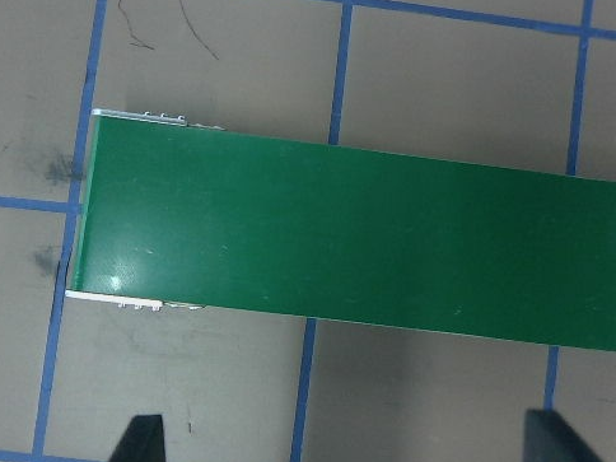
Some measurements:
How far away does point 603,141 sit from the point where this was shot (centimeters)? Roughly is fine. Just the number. 60
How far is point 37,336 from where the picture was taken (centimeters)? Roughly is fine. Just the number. 56
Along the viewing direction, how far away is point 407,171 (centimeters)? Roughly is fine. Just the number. 51
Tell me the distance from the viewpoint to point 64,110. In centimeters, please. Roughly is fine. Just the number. 56
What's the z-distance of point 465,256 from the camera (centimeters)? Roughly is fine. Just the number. 51
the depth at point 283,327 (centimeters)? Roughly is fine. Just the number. 57
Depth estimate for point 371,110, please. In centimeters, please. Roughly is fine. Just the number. 58
